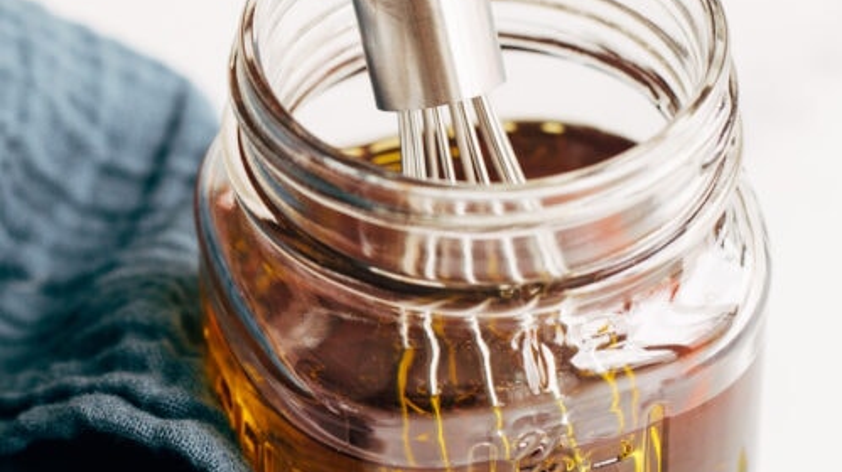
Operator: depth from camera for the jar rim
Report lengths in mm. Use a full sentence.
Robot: From the viewpoint of this photo, the jar rim is 483 mm away.
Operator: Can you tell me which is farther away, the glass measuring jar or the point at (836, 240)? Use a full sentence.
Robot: Between the glass measuring jar and the point at (836, 240), the one lying at greater depth is the point at (836, 240).
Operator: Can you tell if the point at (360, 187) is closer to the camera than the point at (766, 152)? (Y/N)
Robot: Y
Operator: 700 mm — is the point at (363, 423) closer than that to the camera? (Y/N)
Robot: Y
